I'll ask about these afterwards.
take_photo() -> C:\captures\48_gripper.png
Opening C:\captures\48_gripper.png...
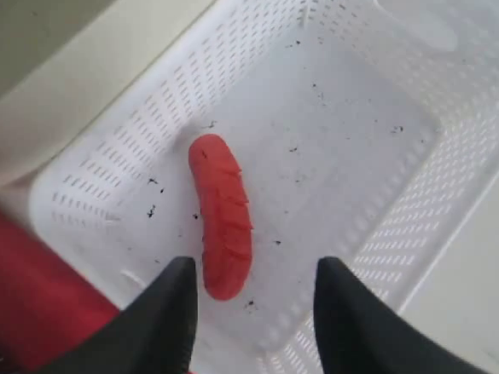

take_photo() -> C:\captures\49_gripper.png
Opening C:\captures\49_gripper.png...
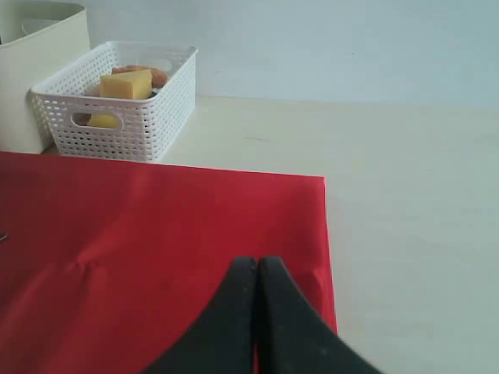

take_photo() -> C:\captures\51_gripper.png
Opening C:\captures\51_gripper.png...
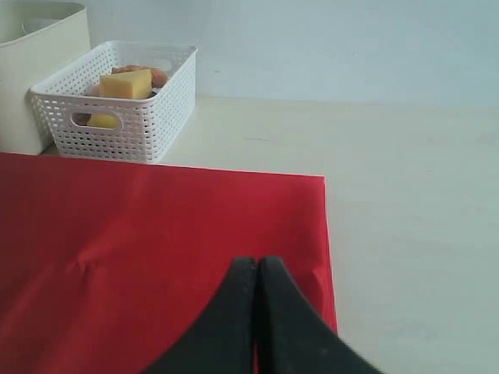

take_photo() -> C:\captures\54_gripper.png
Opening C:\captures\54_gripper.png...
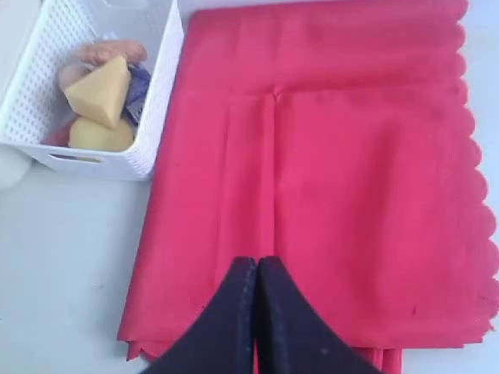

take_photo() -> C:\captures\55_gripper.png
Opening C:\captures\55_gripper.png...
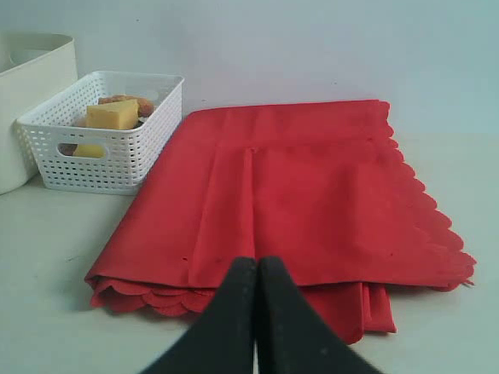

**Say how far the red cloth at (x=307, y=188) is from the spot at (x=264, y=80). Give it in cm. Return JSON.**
{"value_cm": 22.2}

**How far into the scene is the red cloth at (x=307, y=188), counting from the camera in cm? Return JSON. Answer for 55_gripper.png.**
{"value_cm": 51.2}

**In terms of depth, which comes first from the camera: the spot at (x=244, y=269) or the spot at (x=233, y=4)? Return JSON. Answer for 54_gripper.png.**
{"value": "spot at (x=244, y=269)"}

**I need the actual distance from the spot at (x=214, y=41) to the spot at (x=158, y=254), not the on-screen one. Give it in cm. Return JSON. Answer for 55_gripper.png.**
{"value_cm": 36.4}

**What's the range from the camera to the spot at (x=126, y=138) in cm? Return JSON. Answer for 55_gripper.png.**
{"value_cm": 46.8}

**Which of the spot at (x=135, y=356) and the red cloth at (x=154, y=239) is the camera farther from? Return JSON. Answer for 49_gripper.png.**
{"value": "red cloth at (x=154, y=239)"}

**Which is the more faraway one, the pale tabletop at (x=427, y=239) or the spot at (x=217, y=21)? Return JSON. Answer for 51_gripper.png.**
{"value": "spot at (x=217, y=21)"}

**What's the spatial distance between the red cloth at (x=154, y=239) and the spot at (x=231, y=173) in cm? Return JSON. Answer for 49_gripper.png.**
{"value_cm": 11.8}

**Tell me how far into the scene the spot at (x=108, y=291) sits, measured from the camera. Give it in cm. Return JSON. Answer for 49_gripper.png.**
{"value_cm": 34.4}

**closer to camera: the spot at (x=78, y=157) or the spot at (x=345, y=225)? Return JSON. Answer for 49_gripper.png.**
{"value": "spot at (x=345, y=225)"}

